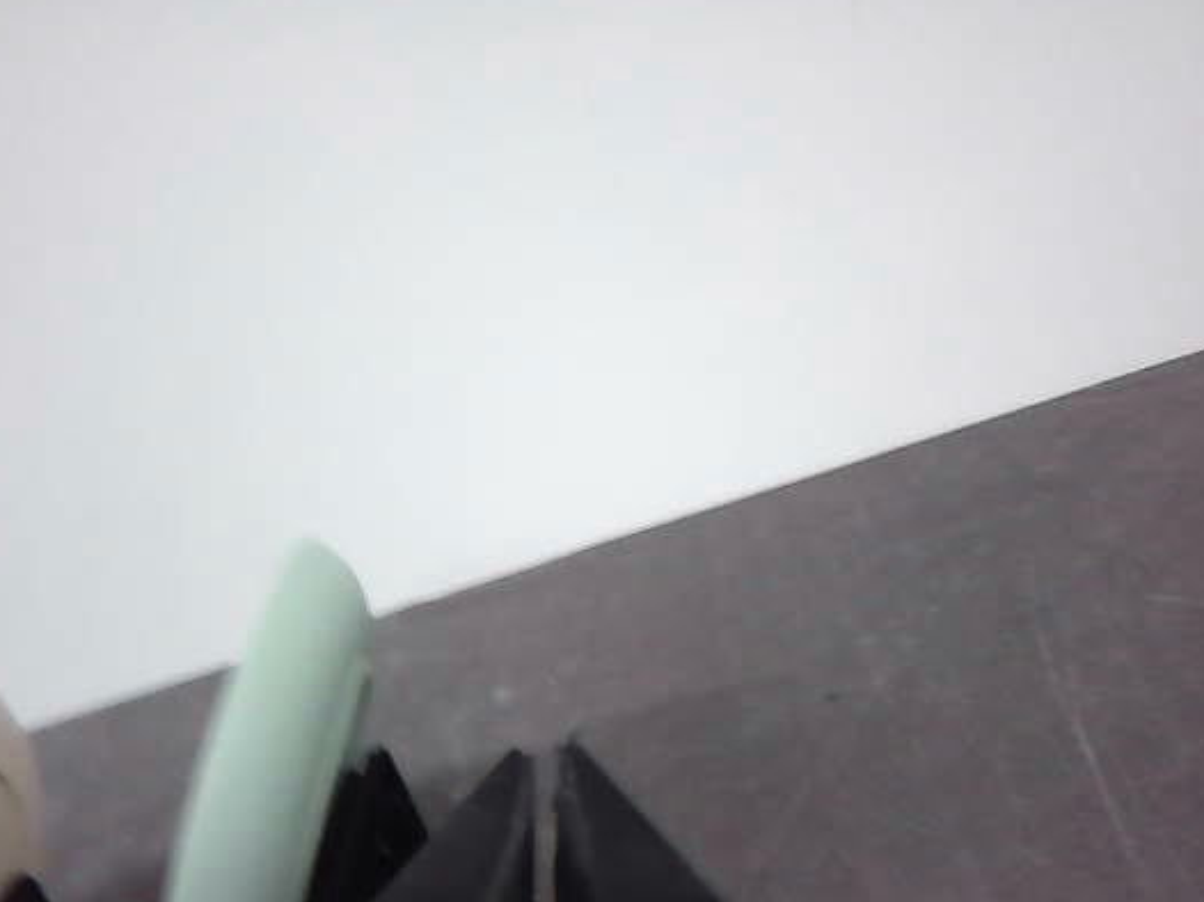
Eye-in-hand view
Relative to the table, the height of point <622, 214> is 22 cm.
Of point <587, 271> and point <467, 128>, point <587, 271> is lower.
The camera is 27 cm above the table.
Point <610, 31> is 32 cm above the table.
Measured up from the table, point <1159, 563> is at 0 cm.
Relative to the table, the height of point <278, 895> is 11 cm.
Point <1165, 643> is 0 cm above the table.
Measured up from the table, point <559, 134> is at 28 cm.
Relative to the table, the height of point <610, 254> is 20 cm.
